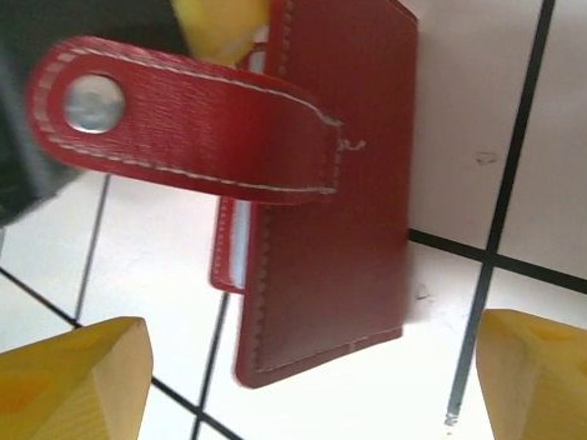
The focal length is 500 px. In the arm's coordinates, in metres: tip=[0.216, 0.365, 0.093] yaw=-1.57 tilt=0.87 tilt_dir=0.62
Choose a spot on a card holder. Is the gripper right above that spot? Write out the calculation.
Card holder: at (334, 229)
Where the gripper would land: (453, 307)
Gap right in the image ~ -0.012 m
Gap up in the image ~ 0.023 m
Image right, in the arm's axes = (cos(yaw), sin(yaw)) = (cos(-1.57), sin(-1.57)) = (0.001, -1.000)
Image up, in the arm's axes = (-sin(yaw), cos(yaw)) = (1.000, 0.001)
Move = gap right * image right + gap up * image up = -0.012 * (0.001, -1.000) + 0.023 * (1.000, 0.001) = (0.023, 0.012) m
New position = tip + move = (0.216, 0.365) + (0.023, 0.012) = (0.239, 0.377) m
Distance to move = sqrt(0.023**2 + 0.012**2) = 0.026 m
Lined up (within 0.02 m)? 0.026 >= 0.02, so no
